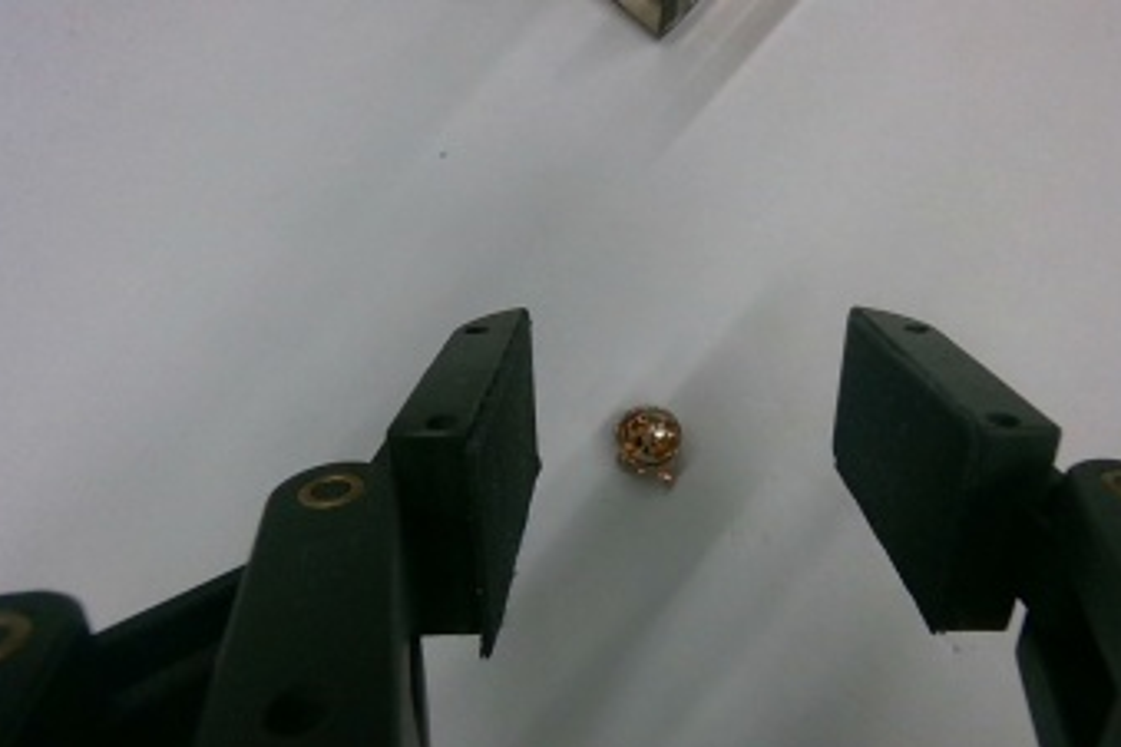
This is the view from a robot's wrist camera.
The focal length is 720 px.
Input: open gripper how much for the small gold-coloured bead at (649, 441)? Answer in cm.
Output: Approx. 1.1 centimeters.
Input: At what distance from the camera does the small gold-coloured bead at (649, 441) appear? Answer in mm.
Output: Approx. 127 millimeters.
